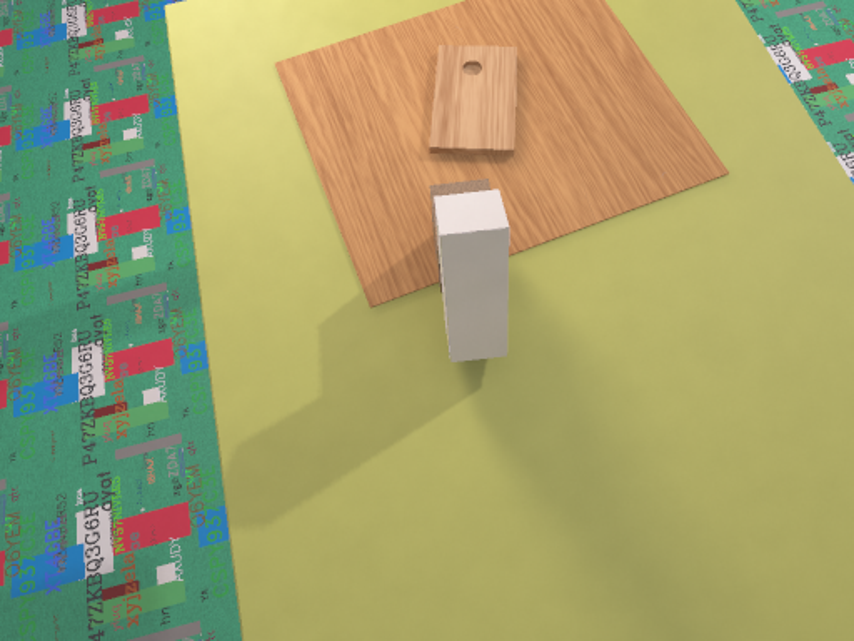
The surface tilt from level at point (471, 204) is 21°.
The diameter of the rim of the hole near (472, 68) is 18 millimeters.
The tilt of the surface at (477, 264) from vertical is 21°.
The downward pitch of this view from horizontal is 67°.
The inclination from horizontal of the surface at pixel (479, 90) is 0°.
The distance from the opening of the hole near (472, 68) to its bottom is 5 millimeters.
